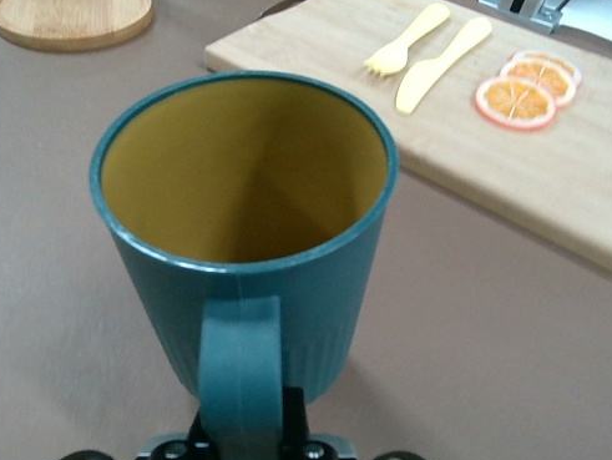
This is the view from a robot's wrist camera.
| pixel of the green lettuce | no green lettuce in view |
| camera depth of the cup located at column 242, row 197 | 19 cm |
